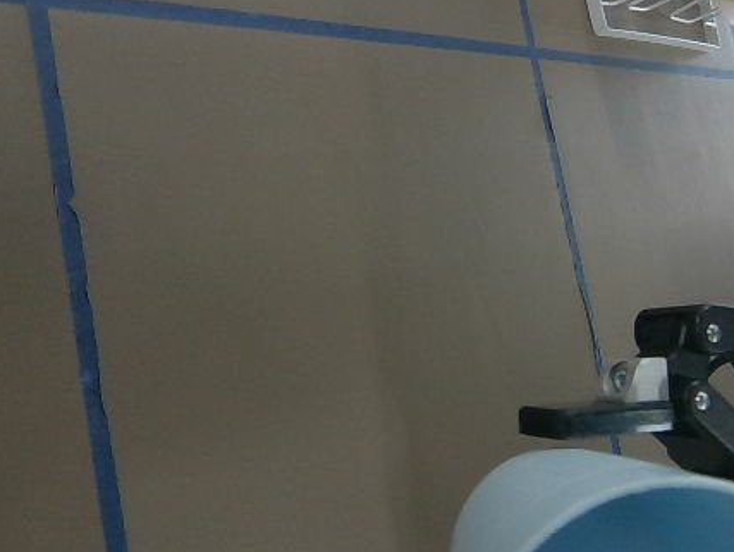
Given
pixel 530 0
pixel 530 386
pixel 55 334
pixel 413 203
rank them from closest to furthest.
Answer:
pixel 55 334 → pixel 413 203 → pixel 530 386 → pixel 530 0

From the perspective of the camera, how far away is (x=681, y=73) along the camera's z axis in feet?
2.629

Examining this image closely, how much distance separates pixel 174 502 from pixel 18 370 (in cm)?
9.8

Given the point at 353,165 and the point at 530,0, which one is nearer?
the point at 353,165

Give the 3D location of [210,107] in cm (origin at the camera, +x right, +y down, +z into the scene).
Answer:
(-8.6, -9.3, 44.1)

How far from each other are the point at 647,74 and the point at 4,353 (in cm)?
62.6

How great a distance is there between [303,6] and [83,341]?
246mm

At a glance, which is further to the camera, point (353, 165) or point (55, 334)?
point (353, 165)

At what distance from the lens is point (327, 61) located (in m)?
0.499

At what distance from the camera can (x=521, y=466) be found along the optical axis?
9.01 inches

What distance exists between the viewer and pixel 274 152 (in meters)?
0.463

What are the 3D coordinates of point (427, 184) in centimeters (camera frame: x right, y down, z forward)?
(4.1, -6.2, 54.0)

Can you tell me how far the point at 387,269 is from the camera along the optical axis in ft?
1.661

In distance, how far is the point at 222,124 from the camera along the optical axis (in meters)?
0.444

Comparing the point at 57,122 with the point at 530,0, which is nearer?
the point at 57,122

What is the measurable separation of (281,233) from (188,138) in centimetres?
7.4

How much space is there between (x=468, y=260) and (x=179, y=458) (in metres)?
0.244

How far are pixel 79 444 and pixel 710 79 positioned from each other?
2.450 feet

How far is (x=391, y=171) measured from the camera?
0.521m

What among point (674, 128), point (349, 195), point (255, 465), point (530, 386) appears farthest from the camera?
point (674, 128)

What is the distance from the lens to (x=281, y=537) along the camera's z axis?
43.1cm

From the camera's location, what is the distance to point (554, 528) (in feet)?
0.622

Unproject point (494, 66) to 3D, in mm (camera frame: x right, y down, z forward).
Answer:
(98, -162, 606)
